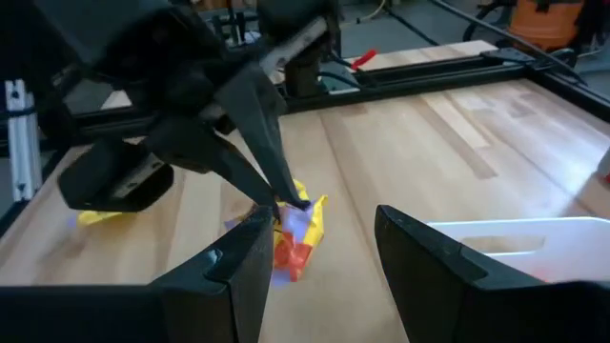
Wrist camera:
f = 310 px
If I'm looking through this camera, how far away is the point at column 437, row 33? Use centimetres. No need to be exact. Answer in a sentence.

The distance between the lens and the point at column 437, row 33 is 283 cm.

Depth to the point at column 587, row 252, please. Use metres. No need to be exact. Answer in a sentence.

The camera sees the point at column 587, row 252 at a depth of 0.19 m.

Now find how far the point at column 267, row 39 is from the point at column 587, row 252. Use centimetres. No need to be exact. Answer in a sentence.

distance from the point at column 587, row 252 to the point at column 267, row 39 is roughly 24 cm

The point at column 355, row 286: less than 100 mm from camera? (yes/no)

no

